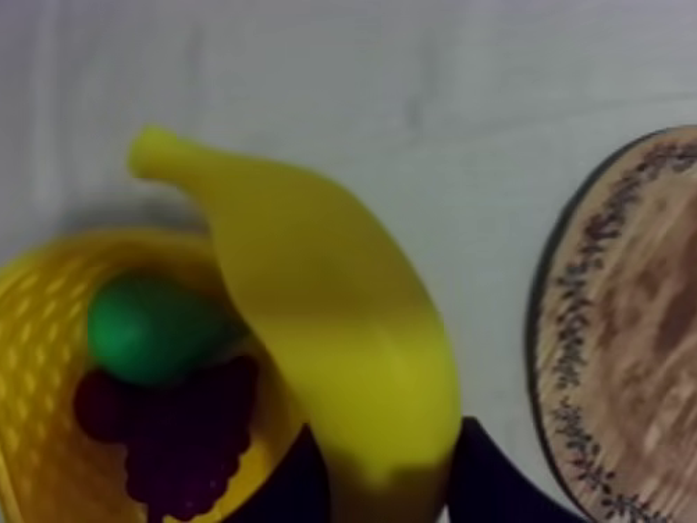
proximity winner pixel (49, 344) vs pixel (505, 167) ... pixel (49, 344)
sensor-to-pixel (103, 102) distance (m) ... 0.350
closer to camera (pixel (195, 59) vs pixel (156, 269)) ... pixel (156, 269)
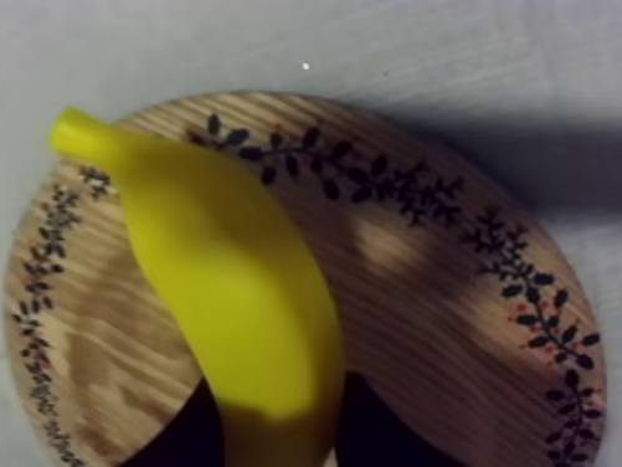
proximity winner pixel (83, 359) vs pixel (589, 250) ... pixel (589, 250)
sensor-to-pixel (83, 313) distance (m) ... 0.218
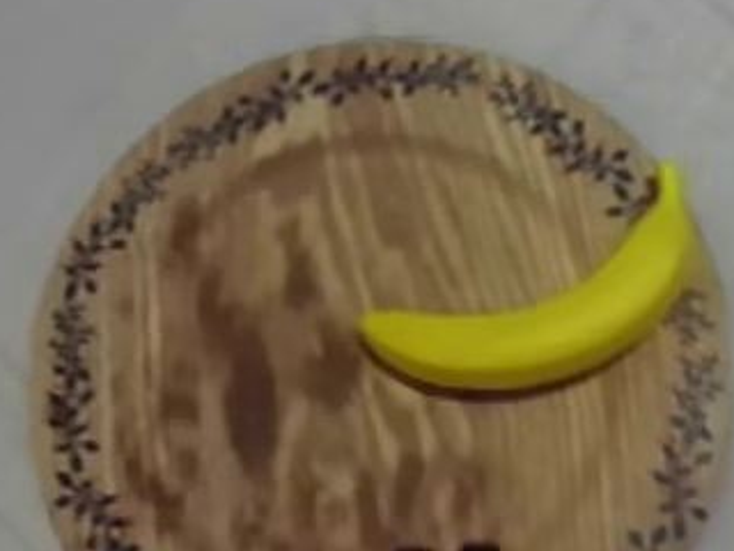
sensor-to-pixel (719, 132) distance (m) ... 0.398
